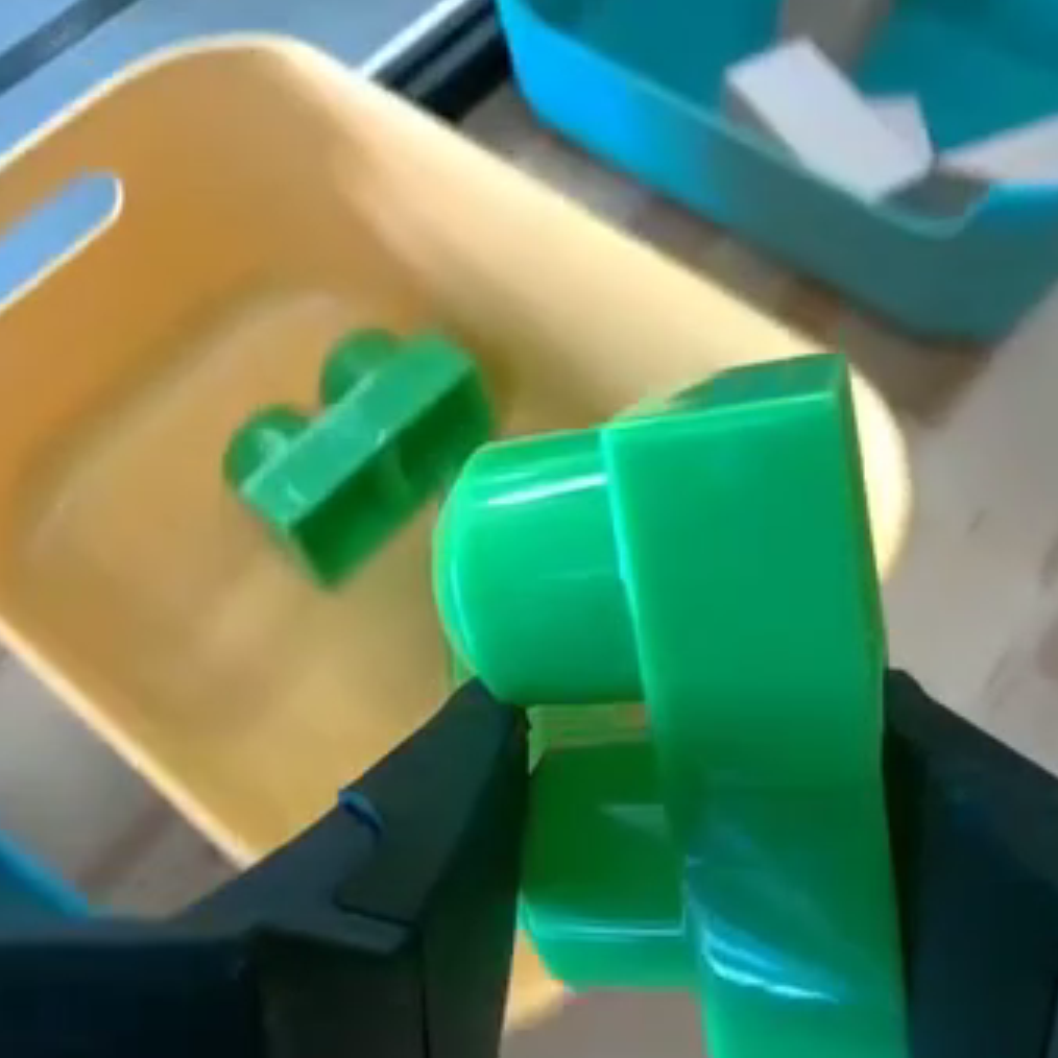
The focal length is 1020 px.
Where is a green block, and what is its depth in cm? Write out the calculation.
Location: (333, 477)
Edge pixels: (269, 524), (460, 347)
Span in pixels = √((460 − 269)² + (524 − 347)²) = 260 px
Physical span ≈ 6.3 cm
Depth = focal length × physical span ÷ span in pixels = 1020 × 6.3 ÷ 260 = 24.7 cm
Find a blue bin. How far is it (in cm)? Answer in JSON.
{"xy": [1009, 51], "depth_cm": 33.5}
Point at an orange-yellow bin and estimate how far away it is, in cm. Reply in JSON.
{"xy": [7, 433], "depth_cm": 25.5}
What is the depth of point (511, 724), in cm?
9.0
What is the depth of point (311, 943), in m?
0.042
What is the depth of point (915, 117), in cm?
30.9
